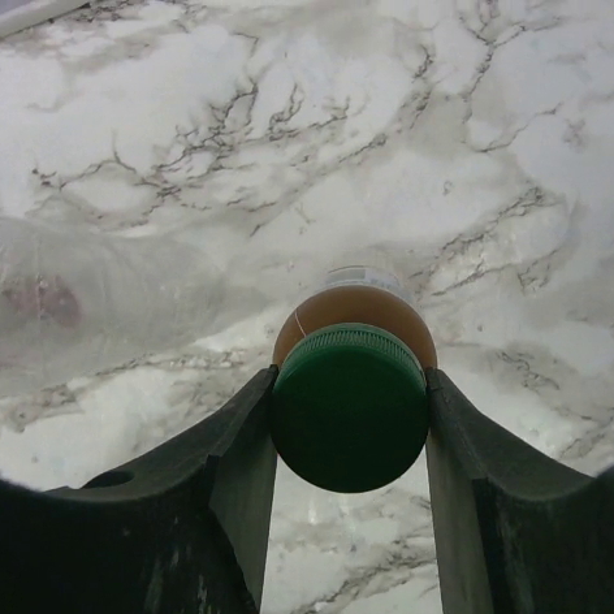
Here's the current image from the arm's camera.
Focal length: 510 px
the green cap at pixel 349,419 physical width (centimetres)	4
